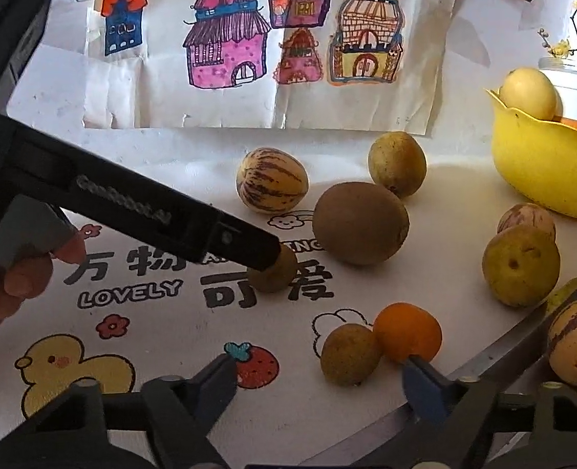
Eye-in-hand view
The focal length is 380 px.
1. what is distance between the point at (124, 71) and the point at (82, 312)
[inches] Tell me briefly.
The estimated distance from the point at (82, 312) to the point at (124, 71) is 8.9 inches.
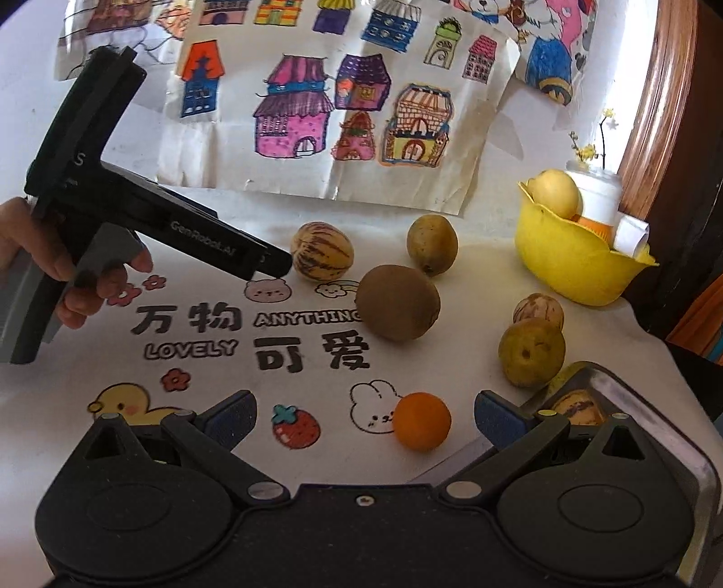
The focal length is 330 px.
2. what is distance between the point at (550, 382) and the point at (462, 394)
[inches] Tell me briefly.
The estimated distance from the point at (462, 394) to the point at (550, 382) is 3.1 inches.
